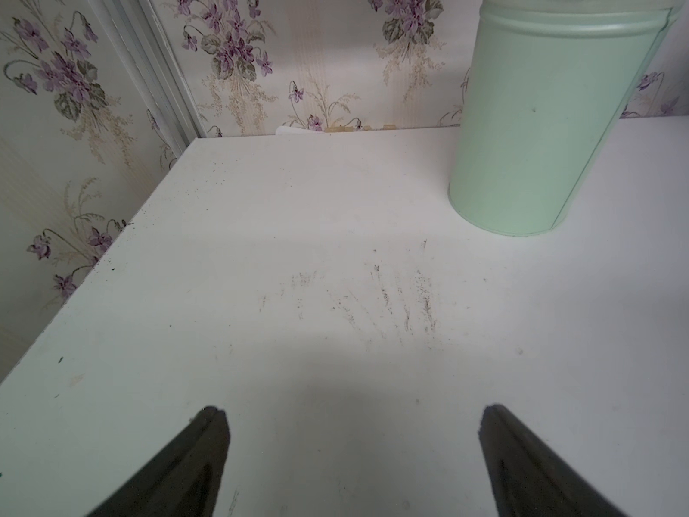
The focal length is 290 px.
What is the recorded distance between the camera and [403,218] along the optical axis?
0.861 feet

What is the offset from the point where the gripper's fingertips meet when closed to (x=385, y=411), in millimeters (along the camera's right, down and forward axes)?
(20, 33, 71)

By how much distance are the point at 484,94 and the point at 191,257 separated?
259 mm

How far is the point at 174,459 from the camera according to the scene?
0.242 feet

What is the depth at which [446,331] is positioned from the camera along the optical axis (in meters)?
0.19

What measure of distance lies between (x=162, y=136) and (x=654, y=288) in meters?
0.54

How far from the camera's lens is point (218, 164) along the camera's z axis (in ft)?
1.17

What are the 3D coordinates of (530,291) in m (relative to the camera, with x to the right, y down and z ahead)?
(0.133, 0.022, 0.202)

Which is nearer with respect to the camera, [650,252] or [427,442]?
[427,442]

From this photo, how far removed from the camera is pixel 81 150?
0.31m

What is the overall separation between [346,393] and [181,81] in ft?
1.43

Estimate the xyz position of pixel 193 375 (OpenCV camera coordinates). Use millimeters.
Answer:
(-98, 71, 194)

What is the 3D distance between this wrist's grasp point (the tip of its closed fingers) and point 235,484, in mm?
104

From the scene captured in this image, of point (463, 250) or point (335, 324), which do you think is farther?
point (463, 250)

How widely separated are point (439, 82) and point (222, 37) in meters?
0.28

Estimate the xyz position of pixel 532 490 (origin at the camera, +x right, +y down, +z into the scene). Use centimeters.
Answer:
(4.6, 5.3, 6.9)

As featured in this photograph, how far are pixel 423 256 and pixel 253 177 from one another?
0.21 meters

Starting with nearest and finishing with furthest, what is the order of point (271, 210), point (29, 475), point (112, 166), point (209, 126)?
point (29, 475) → point (271, 210) → point (112, 166) → point (209, 126)

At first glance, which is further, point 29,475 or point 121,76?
point 121,76

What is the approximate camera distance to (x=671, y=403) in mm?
151

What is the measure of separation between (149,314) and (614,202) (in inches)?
15.67

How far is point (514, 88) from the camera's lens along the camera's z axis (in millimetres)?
164

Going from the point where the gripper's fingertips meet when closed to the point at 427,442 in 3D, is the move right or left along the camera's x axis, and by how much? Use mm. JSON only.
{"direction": "right", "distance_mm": 41}

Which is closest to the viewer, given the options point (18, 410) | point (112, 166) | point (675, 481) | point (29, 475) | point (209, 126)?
point (675, 481)

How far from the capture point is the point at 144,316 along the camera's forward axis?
22.9 cm

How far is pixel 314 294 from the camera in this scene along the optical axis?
222mm

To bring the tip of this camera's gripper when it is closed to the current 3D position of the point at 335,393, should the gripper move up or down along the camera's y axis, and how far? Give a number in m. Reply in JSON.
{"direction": "down", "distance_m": 0.027}
